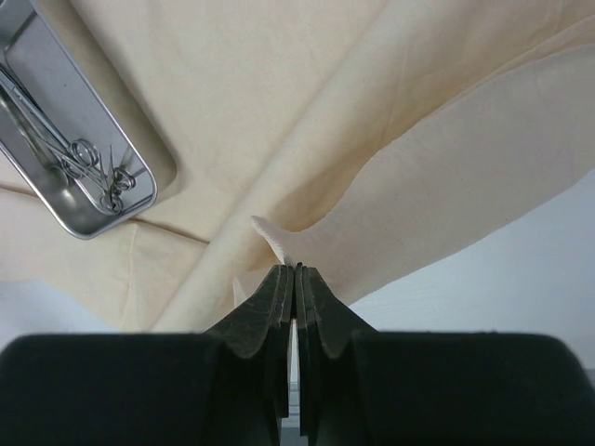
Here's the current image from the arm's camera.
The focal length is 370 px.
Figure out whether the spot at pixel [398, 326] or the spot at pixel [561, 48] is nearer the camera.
Between the spot at pixel [561, 48] and the spot at pixel [398, 326], the one that comes first in depth is the spot at pixel [561, 48].
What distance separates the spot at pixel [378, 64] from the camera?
Looking through the camera, the spot at pixel [378, 64] is about 24.7 cm away.
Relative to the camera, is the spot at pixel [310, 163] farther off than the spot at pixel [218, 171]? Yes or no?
no
